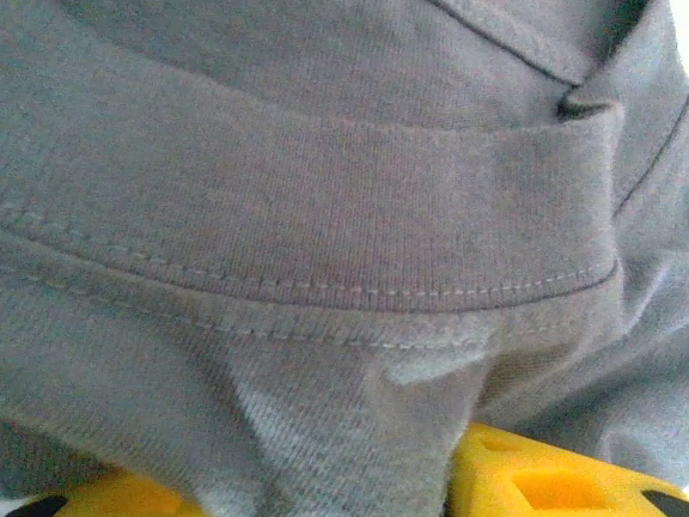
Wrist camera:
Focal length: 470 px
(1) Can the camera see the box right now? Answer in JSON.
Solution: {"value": false}
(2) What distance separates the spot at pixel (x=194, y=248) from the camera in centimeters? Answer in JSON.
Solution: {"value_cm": 6.3}
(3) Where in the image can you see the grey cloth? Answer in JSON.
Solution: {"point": [330, 218]}
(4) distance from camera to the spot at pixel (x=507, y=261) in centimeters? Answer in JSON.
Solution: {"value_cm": 7.5}
